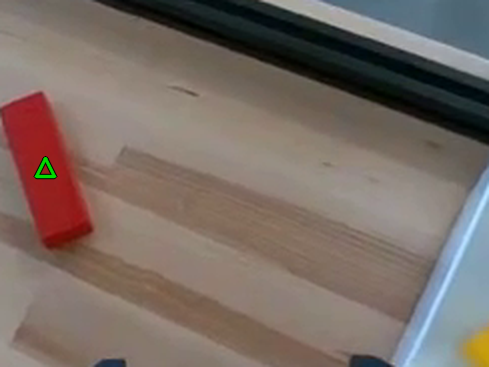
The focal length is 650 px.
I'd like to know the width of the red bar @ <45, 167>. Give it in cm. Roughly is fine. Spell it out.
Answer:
Three centimetres.
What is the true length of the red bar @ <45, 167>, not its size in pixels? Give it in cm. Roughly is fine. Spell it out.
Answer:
Eight centimetres.
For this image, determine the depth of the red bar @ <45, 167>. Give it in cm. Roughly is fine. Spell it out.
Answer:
Thirty-two centimetres.
